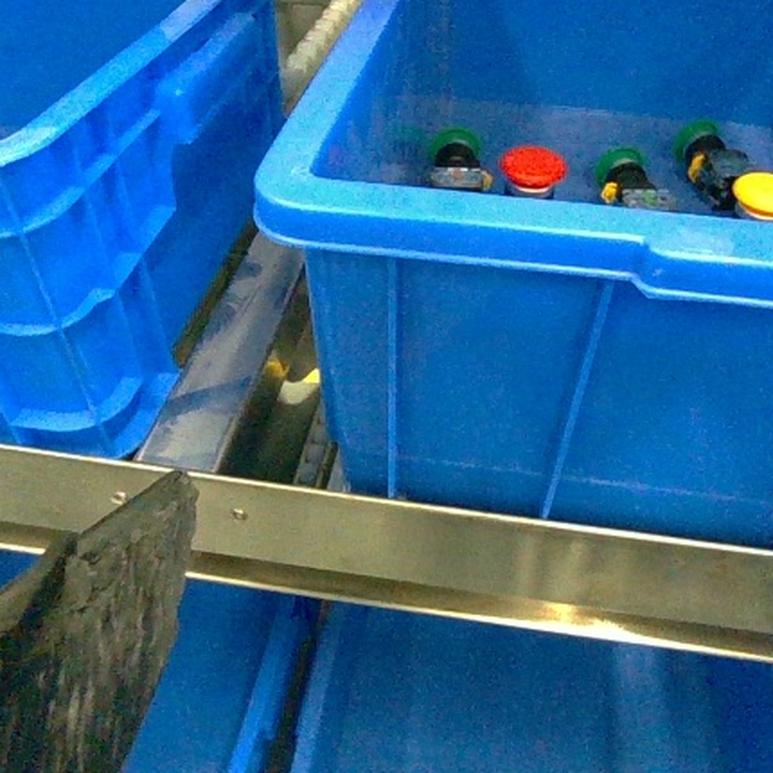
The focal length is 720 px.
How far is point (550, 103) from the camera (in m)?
0.661
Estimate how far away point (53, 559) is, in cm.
8.1
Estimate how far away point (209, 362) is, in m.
0.364
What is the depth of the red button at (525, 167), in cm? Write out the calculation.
Physical size ~ 4.1 cm
Edge pixels: (500, 167), (565, 167)
Size in pixels = 565 - 500 = 65 px
Distance from the camera = focal length * physical size / size in pixels = 720 * 4.1 / 65 = 45.4 cm
